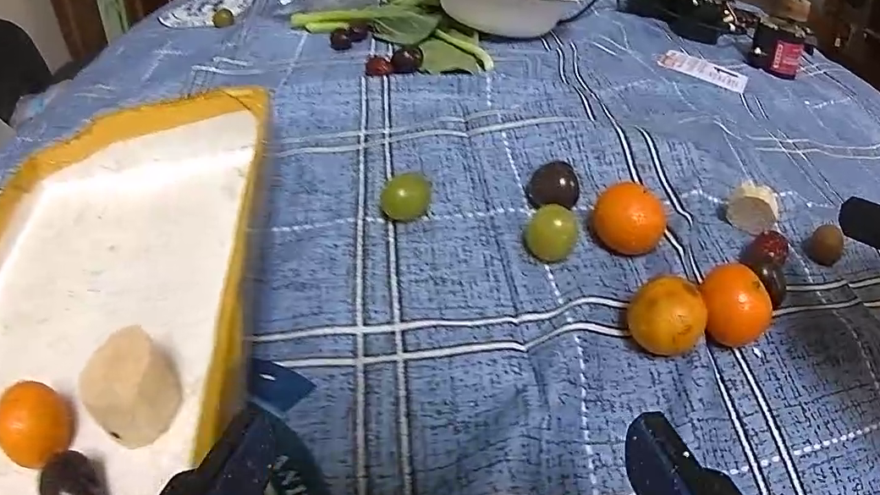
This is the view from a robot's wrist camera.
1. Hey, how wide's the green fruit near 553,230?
Roughly 2.4 cm
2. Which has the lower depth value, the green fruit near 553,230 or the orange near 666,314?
The orange
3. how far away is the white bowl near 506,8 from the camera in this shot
Roughly 39.4 cm
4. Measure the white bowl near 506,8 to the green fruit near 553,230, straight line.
Roughly 26.3 cm
